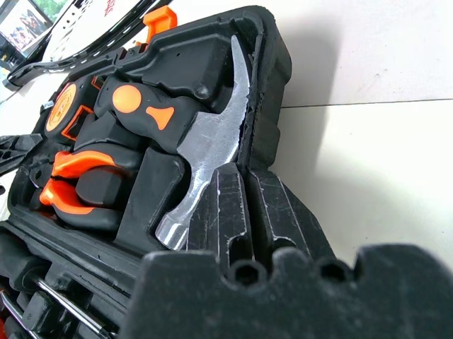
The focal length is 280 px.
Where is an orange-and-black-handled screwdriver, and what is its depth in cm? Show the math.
Pixel: (159, 116)
Endpoints: (136, 133), (159, 89)
Size in pixels = sqrt((159 - 136)^2 + (133 - 89)^2) = 50 px
Physical size: about 2.8 cm
Depth = focal length * physical size / size in pixels = 280 * 2.8 / 50 = 15.7 cm
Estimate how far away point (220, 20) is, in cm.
13.3
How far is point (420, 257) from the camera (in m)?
0.048
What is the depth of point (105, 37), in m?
0.302
